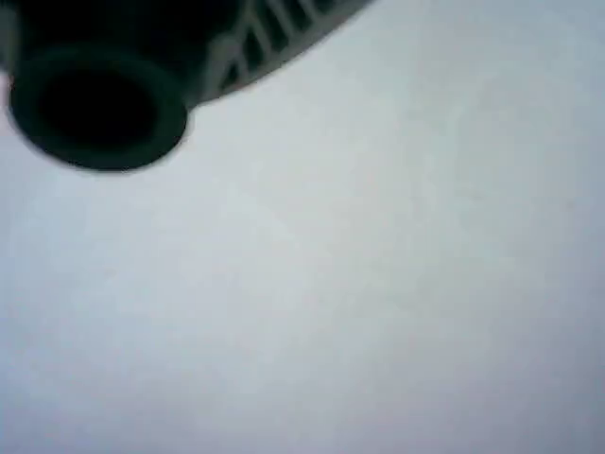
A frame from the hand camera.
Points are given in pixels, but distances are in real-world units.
How far do you reckon pixel (139,182) is from pixel (553,325)? Answer: approximately 226 mm
Please tell me the depth of pixel (560,288) as seen from the camera. Answer: approximately 221 mm
I want to know how far pixel (139,182) is from the camera. Answer: approximately 209 mm
For this image, is pixel (123,353) less than 600 mm away from the camera? Answer: yes
